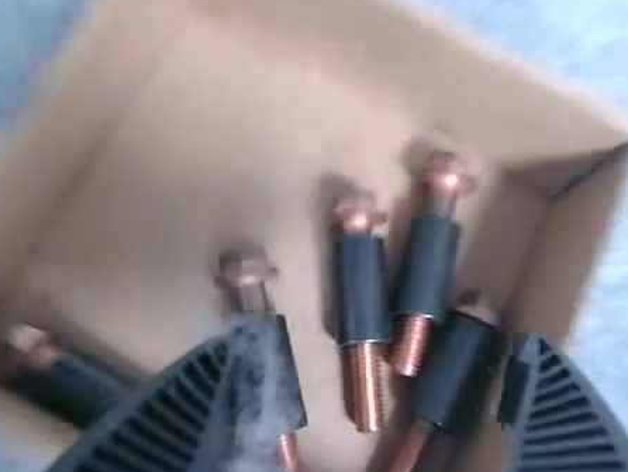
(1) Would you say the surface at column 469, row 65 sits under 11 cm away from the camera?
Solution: no
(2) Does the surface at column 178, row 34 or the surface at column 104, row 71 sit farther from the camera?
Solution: surface at column 178, row 34
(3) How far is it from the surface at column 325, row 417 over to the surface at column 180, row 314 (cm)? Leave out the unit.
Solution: 5.8
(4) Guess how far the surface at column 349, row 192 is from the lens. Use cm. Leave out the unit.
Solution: 22.8
